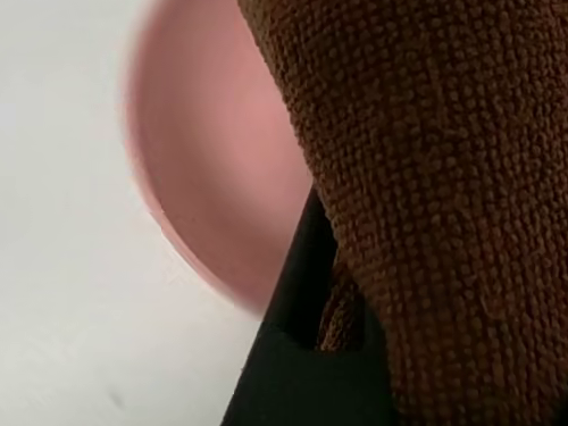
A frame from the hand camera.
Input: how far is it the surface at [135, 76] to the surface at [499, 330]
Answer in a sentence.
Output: The 3D distance between the surface at [135, 76] and the surface at [499, 330] comes to 17.4 centimeters.
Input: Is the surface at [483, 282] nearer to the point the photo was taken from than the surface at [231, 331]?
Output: yep
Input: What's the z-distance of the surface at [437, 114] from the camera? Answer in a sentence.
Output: The camera is separated from the surface at [437, 114] by 6.7 centimeters.
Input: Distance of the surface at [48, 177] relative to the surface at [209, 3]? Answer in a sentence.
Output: The vector from the surface at [209, 3] to the surface at [48, 177] has a length of 9.4 centimeters.
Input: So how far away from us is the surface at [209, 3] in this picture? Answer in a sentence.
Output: The z-distance from the camera to the surface at [209, 3] is 24.7 centimeters.
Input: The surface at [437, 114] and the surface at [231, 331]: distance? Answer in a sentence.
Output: From the surface at [437, 114] to the surface at [231, 331] it is 22.6 centimeters.
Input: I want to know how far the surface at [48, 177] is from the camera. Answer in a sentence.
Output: The distance from the camera to the surface at [48, 177] is 28.9 centimeters.
